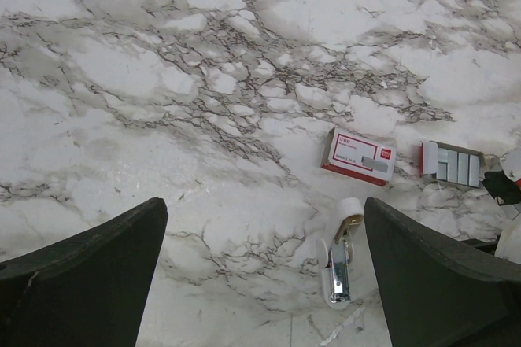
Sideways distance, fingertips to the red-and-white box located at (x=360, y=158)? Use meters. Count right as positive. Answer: 0.085
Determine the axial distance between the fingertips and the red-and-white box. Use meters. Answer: 0.134
